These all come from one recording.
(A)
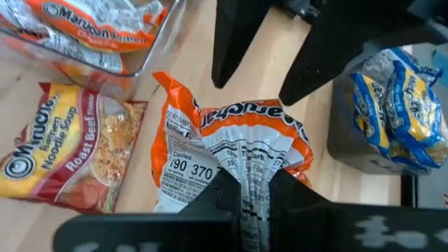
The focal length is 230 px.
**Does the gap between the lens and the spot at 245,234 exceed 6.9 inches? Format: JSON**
{"answer": false}

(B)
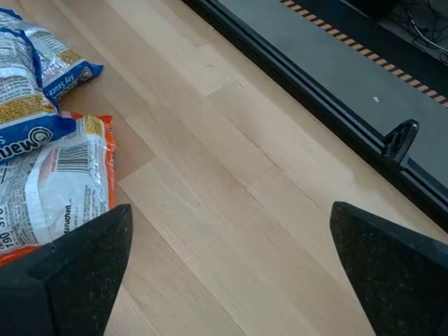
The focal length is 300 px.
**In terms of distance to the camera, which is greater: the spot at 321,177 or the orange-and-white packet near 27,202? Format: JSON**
{"answer": "spot at 321,177"}

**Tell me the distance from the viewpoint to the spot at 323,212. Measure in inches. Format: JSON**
{"answer_in": 12.2}

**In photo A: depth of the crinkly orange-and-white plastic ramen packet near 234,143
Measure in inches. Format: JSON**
{"answer_in": 3.7}

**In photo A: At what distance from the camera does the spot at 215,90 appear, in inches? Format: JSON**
{"answer_in": 13.7}

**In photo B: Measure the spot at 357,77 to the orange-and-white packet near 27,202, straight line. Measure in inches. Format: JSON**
{"answer_in": 81.7}

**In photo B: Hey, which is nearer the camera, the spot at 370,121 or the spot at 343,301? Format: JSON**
{"answer": "spot at 343,301"}

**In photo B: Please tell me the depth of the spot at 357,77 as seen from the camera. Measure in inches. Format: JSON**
{"answer_in": 76.1}

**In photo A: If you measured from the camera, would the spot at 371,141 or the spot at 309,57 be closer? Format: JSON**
{"answer": "spot at 309,57"}

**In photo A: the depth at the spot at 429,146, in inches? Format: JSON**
{"answer_in": 11.6}

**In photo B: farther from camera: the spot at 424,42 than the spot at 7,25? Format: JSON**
{"answer": true}

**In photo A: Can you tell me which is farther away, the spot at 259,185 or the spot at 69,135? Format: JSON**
{"answer": "spot at 69,135"}

